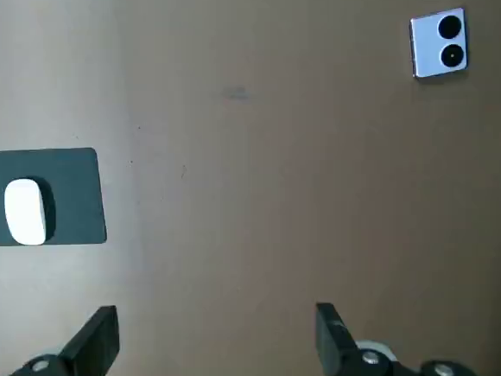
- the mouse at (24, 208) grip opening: 7 centimeters.
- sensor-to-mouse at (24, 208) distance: 55 centimeters.
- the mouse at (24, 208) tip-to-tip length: 11 centimeters.
